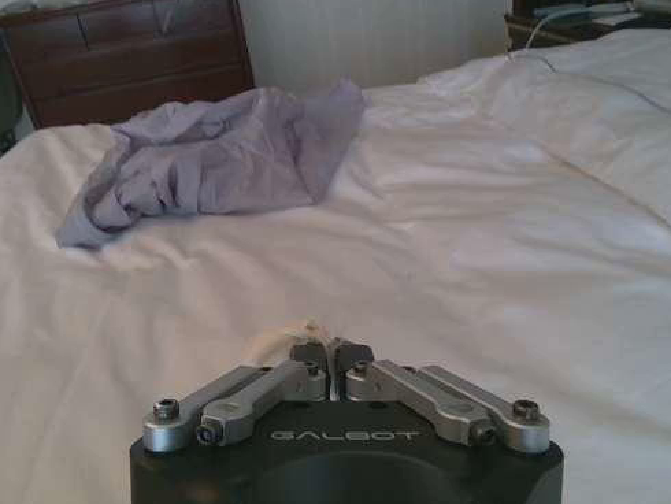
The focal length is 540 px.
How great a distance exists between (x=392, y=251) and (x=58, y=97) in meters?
2.535

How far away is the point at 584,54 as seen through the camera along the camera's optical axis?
1.142 meters

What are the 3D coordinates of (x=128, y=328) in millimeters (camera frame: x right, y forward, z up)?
(-218, 555, -80)

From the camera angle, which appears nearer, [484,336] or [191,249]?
[484,336]

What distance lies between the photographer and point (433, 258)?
0.615m

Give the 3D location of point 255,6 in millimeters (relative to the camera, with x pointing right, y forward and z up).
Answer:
(-451, 2946, 1388)

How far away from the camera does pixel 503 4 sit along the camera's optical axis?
3133 mm

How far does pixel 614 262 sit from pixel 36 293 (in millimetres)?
657

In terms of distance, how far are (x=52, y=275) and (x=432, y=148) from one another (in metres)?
0.616

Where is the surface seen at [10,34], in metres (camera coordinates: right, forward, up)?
(-1.535, 2.387, 1.026)

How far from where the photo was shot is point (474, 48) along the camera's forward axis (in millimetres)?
3243

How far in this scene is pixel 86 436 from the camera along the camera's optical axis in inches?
17.07

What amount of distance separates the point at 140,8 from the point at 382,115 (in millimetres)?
1853

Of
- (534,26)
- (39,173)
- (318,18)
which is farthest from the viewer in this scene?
(318,18)

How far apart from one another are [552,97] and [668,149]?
11.64 inches

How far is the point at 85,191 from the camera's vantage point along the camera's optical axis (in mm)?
758

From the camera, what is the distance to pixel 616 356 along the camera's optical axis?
0.446m

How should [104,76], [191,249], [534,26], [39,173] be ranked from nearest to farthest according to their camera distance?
[191,249] → [39,173] → [534,26] → [104,76]

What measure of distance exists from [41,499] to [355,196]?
1.801ft

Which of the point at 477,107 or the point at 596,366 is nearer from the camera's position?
the point at 596,366

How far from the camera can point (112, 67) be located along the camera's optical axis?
2.541 metres

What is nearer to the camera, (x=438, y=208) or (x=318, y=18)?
(x=438, y=208)

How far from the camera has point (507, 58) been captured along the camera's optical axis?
126.0 centimetres
